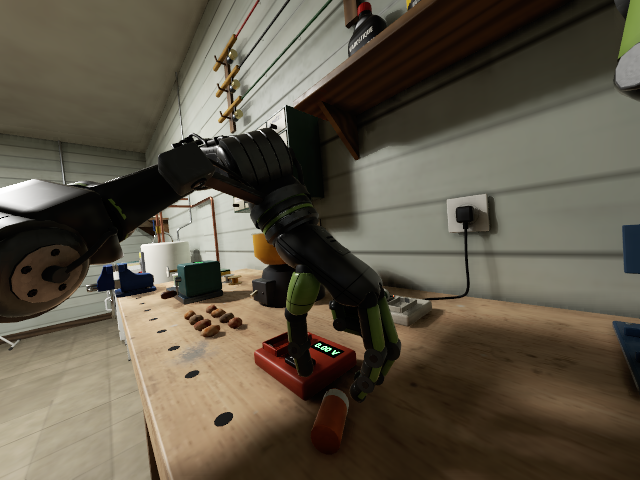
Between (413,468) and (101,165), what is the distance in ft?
16.520

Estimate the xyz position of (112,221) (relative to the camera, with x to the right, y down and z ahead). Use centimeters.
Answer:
(-25.4, -2.3, 28.3)

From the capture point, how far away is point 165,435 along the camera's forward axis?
9.00 inches

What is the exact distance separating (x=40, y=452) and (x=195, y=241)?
1530mm

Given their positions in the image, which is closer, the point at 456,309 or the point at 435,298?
the point at 456,309

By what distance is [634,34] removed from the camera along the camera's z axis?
0.151 ft

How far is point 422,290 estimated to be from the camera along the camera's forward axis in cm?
65.1

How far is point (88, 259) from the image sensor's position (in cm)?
25.8

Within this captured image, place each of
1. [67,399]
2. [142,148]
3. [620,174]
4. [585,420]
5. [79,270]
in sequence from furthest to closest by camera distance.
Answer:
1. [142,148]
2. [67,399]
3. [620,174]
4. [79,270]
5. [585,420]

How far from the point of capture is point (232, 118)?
129.6cm

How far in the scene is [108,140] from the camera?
3.395 meters

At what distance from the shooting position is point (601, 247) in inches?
16.14

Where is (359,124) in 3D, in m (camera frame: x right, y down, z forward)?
(0.129, -0.378, 0.757)

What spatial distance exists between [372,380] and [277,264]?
466mm

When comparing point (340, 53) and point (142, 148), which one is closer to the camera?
point (340, 53)

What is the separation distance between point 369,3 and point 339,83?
10.81 inches

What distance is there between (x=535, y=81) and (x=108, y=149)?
5.056m

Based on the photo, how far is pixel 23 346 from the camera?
2.774 meters

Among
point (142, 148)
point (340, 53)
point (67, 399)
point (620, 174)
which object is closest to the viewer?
point (620, 174)

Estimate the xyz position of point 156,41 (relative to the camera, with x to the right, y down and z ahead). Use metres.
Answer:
(-1.285, -1.559, 1.818)

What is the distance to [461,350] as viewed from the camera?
1.097 ft

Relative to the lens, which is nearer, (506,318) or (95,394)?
(506,318)
